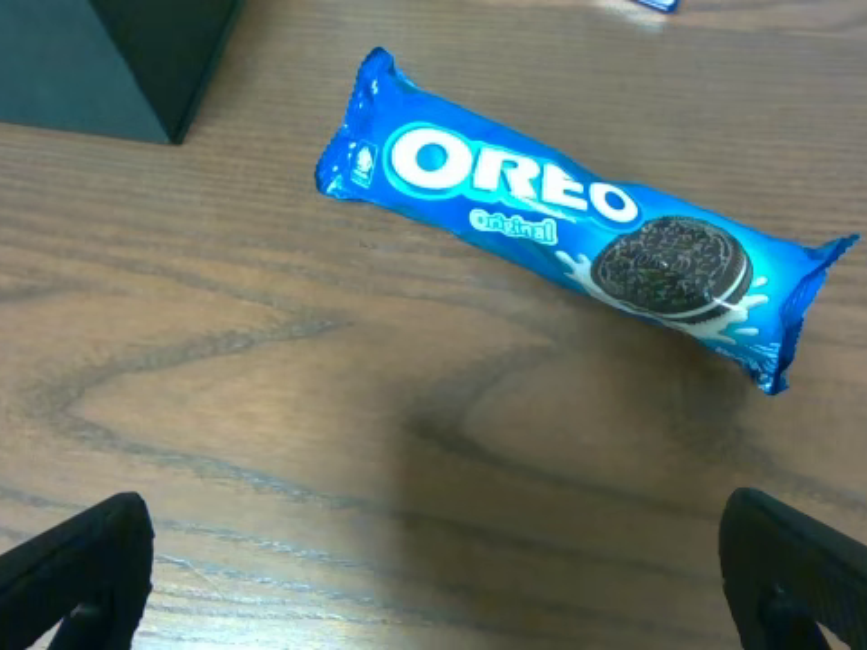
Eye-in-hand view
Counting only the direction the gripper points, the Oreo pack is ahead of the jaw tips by 12 cm.
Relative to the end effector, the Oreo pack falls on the right.
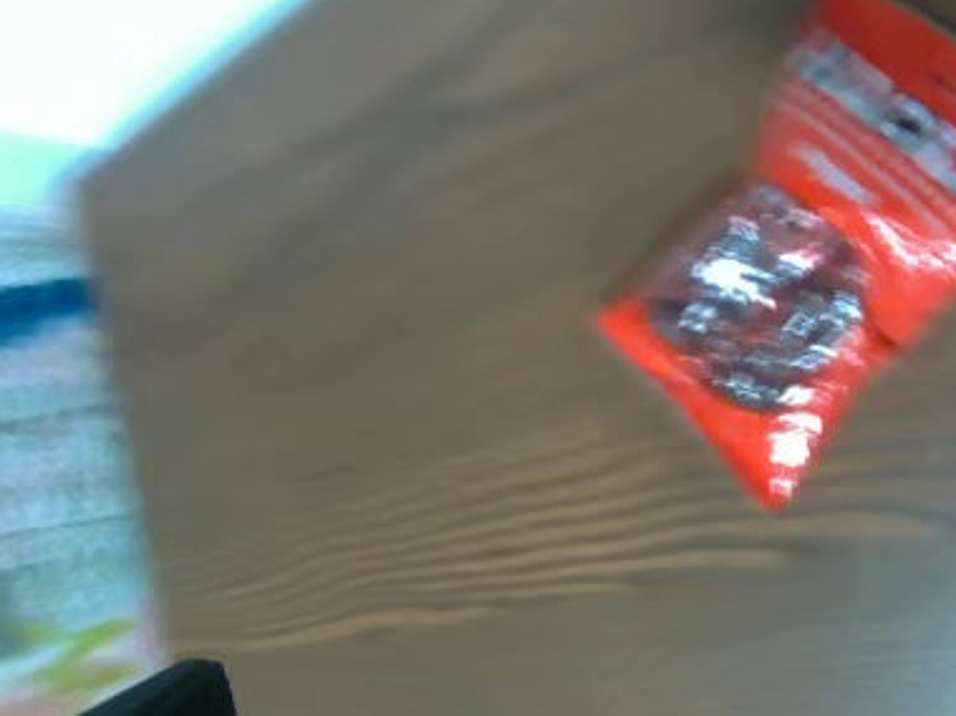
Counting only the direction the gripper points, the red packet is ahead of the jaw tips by 21 cm.
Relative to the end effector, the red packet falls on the right.
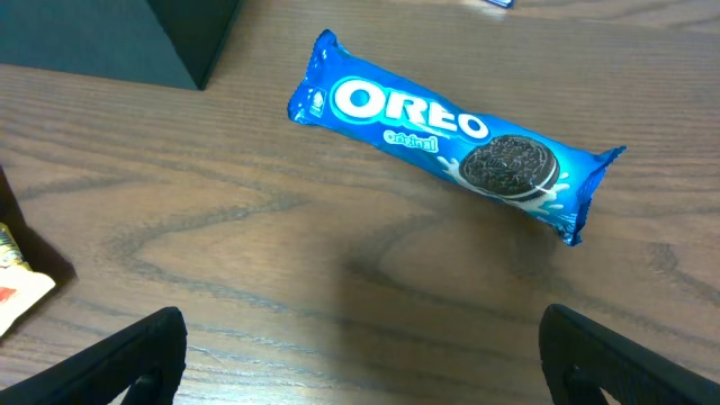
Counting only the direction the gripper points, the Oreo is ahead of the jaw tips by 12 cm.
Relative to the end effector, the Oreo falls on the right.
